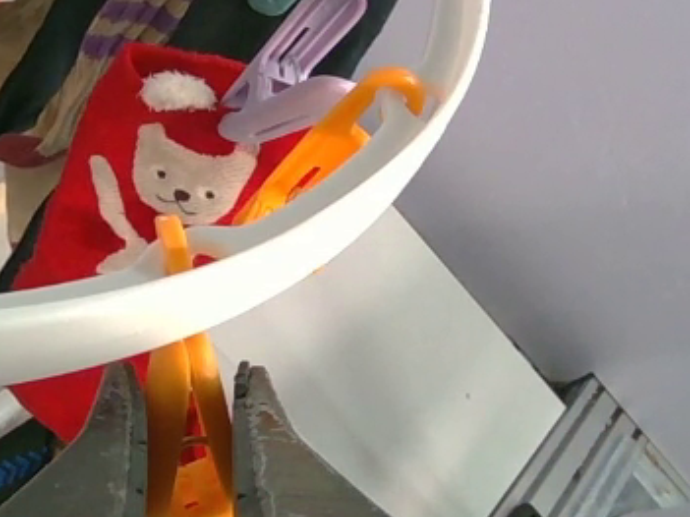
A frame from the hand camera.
The range from the camera to the point at (443, 272) is 36.5 inches.
The point at (150, 14) sits 10.3 inches from the camera.
Measured in 3D, the distance from the point at (150, 14) to the point at (443, 272) is 27.2 inches.
The distance separating the point at (602, 276) and the point at (321, 4) is roughly 28.9 inches.
The distance between the camera and the point at (175, 130) comes out to 10.0 inches.
The 3D distance between the point at (256, 132) and the point at (594, 305) comes to 28.9 inches.
The point at (321, 4) lies at roughly 8.6 inches from the camera.
